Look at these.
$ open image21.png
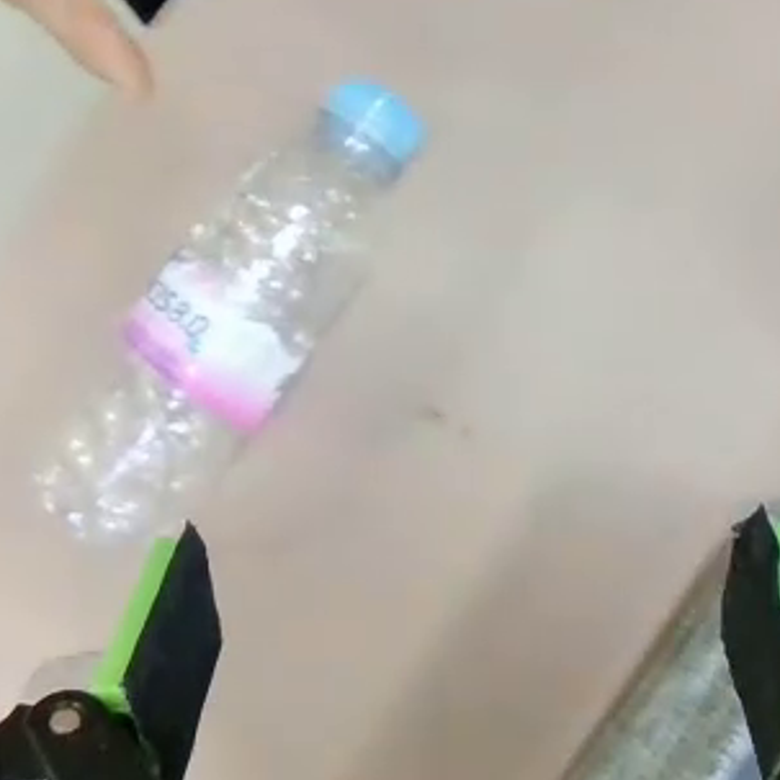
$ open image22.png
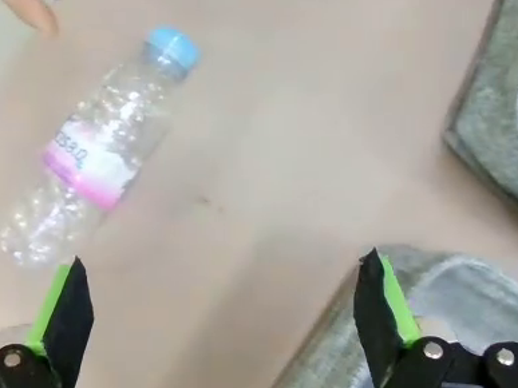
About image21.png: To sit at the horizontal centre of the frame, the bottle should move right.
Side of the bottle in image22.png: left.
